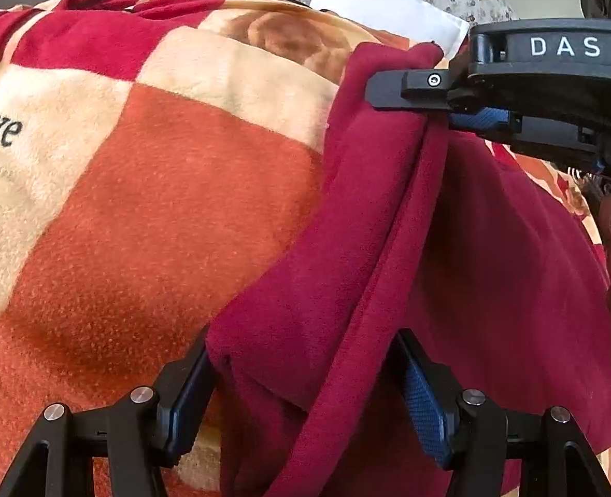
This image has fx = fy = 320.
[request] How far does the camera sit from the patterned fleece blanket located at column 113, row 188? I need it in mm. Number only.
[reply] 122
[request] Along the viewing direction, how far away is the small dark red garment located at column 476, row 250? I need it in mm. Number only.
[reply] 151
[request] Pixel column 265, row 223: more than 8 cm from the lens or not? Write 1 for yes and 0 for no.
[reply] 1
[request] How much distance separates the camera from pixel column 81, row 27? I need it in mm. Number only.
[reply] 134
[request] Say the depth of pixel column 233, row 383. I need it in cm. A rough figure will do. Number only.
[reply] 10
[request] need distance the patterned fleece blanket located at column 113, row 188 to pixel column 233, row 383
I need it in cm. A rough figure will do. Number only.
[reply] 10
